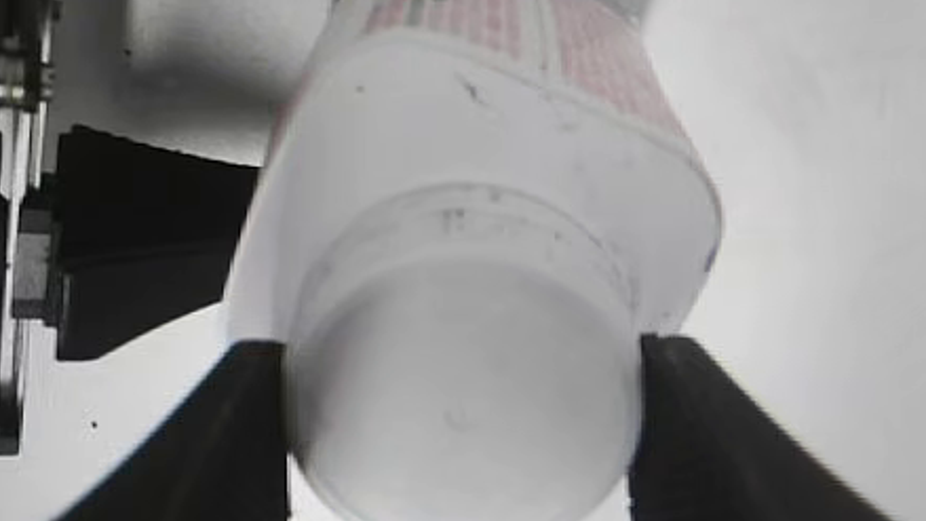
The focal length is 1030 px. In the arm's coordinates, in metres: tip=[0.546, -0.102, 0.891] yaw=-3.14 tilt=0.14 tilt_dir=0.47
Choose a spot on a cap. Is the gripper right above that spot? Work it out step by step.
Cap: at (452, 399)
Spot straight below the gripper: (464, 417)
Offset right in the picture ≈ -0.001 m
Offset up in the picture ≈ 0.009 m
Picture right, in the arm's axes = (cos(yaw), sin(yaw)) = (cos(-3.14), sin(-3.14)) = (-1.000, -0.002)
Picture up, in the arm's axes = (-sin(yaw), cos(yaw)) = (0.002, -1.000)
Move = offset right * picture right + offset up * picture up = -0.001 * (-1.000, -0.002) + 0.009 * (0.002, -1.000) = (0.001, -0.009) m
Target = tip + move = (0.546, -0.102) + (0.001, -0.009) = (0.547, -0.111) m
Distance to move = sqrt(0.001^2 + (-0.009)^2) = 0.009 m
Lined up (within 0.02 m)? 0.009 < 0.02, so yes
